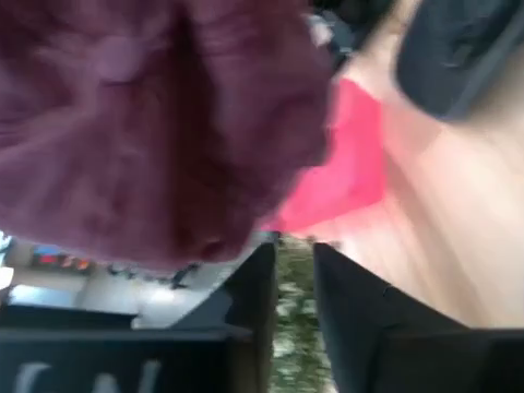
Q1. Sideways, where's the dark hat seen at 465,33 compared to the fingertips?
(1) 8.8 in left
(2) 8.8 in right
A1. (2) 8.8 in right

Q2. What's the z-distance of the dark hat seen at 465,33 from the camera?
(1) 16.1 in
(2) 11.1 in
(3) 7.6 in
A2. (1) 16.1 in

Q3. For alignment with the dark hat seen at 465,33, how much vertical motion in the tool frame does the gripper need?
(1) 3.9 in up
(2) 3.9 in down
A3. (1) 3.9 in up

